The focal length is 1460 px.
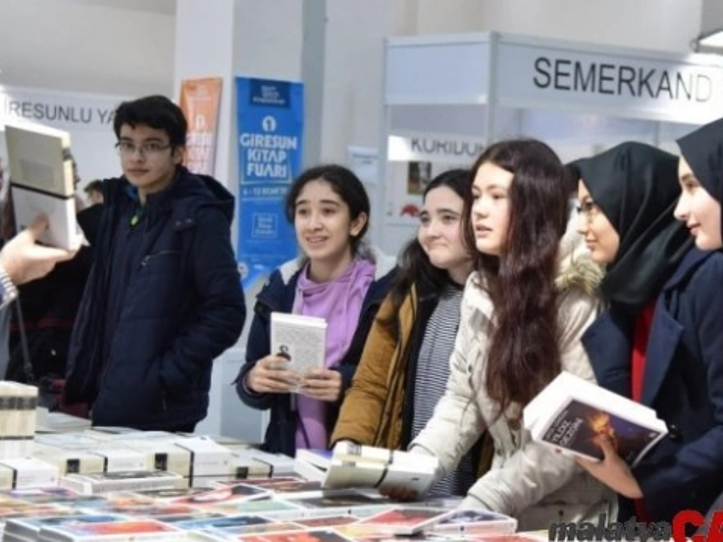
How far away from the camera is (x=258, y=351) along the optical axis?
3893mm

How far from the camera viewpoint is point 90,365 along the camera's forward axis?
13.7ft

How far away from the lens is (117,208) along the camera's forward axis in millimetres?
4239

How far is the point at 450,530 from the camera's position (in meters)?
2.68

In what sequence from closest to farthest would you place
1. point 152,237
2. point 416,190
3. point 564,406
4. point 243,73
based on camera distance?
1. point 564,406
2. point 152,237
3. point 243,73
4. point 416,190

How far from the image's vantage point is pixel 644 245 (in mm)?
2868

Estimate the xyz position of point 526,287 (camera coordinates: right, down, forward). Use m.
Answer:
(0.34, 0.03, 3.02)

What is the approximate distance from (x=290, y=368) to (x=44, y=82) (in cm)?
1133

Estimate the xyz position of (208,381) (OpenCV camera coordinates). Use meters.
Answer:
(-0.43, 0.32, 4.16)

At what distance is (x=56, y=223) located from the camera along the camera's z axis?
2908mm

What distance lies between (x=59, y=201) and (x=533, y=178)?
0.99 m

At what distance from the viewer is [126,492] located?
3.05 metres

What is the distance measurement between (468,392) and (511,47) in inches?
129

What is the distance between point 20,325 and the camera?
4707 millimetres

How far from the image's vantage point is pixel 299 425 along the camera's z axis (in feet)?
12.3

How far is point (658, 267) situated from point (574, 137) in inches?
218

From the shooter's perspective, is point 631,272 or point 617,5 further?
point 617,5

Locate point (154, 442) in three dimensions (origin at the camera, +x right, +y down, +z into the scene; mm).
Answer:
(-497, 412, 3494)

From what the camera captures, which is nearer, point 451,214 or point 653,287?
point 653,287

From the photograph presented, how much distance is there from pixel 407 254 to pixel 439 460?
26.2 inches

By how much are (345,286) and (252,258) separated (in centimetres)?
251

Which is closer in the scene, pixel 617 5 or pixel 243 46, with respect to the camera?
pixel 243 46

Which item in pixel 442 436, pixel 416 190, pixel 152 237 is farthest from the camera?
pixel 416 190
